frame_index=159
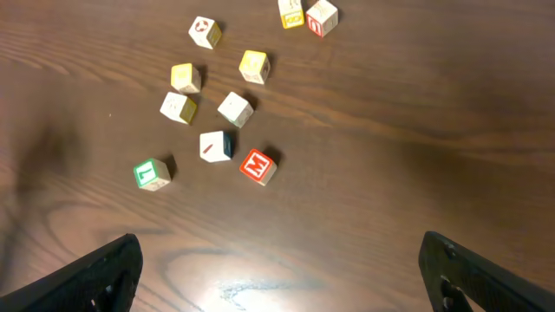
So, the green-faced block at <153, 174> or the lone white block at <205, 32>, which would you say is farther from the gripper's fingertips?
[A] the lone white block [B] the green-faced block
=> A
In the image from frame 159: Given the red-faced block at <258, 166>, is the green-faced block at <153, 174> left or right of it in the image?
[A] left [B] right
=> A
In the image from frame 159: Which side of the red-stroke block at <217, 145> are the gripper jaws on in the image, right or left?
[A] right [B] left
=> A
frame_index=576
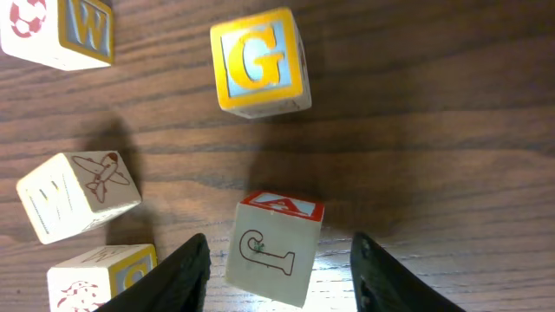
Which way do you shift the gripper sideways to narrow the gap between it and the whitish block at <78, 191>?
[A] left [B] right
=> A
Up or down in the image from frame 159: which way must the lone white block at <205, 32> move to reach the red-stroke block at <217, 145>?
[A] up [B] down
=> B
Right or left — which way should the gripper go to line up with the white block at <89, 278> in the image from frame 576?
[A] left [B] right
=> A
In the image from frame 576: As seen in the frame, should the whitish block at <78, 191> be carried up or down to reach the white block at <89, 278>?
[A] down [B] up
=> A
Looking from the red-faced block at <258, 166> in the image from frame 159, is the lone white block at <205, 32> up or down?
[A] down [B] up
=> B
